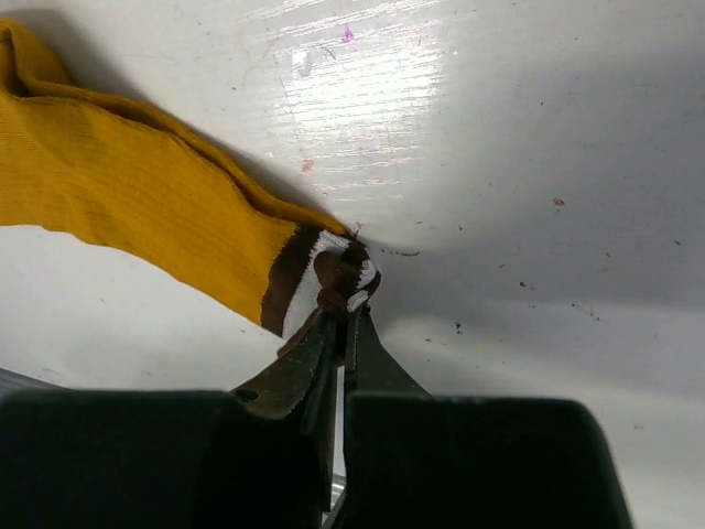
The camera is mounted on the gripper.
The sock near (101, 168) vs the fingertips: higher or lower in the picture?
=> higher
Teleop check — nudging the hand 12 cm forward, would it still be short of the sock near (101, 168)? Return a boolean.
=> false
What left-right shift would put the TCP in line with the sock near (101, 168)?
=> left: 0.093 m
